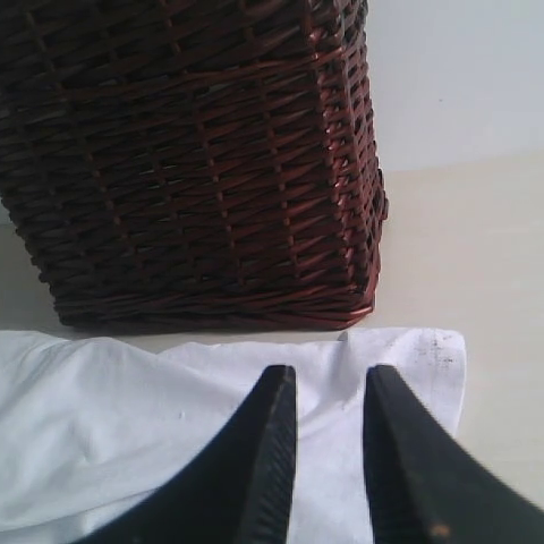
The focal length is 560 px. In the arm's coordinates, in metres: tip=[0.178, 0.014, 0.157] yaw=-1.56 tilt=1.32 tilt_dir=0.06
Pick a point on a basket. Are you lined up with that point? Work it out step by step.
Basket: at (175, 150)
Spot straight below the gripper: below the picture
Error right in the picture ≈ -0.110 m
Error up in the picture ≈ 0.261 m
Picture right, in the arm's axes = (cos(yaw), sin(yaw)) = (cos(-1.56), sin(-1.56)) = (0.011, -1.000)
Picture up, in the arm's axes = (-sin(yaw), cos(yaw)) = (1.000, 0.011)
Move = error right * picture right + error up * picture up = -0.110 * (0.011, -1.000) + 0.261 * (1.000, 0.011) = (0.260, 0.113) m
Goal = tip + move = (0.178, 0.014) + (0.260, 0.113) = (0.438, 0.127) m
Distance to move = sqrt(0.260^2 + 0.113^2) = 0.283 m
Lined up (within 0.02 m)? 0.283 >= 0.02, so no
